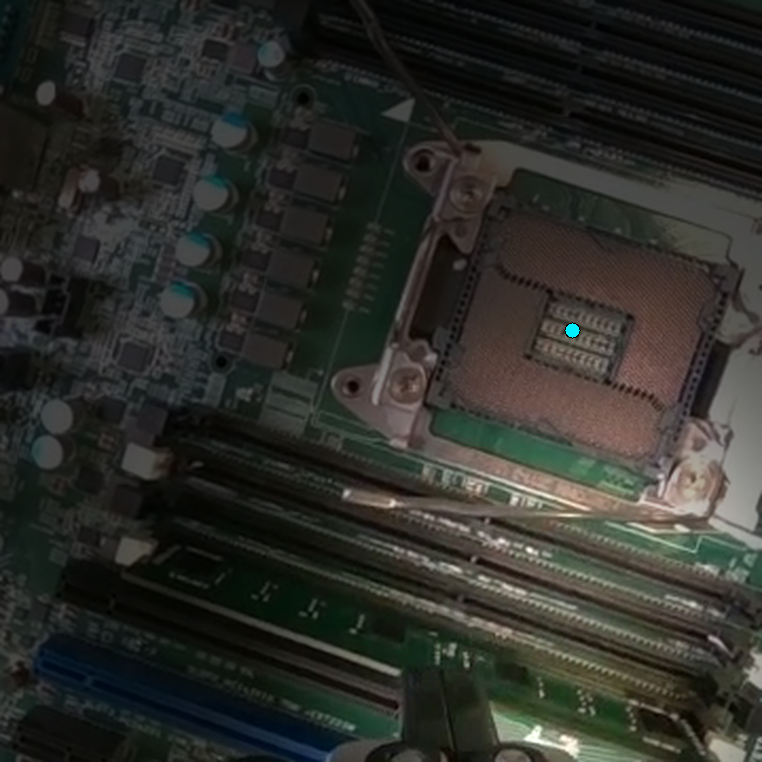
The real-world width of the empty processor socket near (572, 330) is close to 0.059 m.
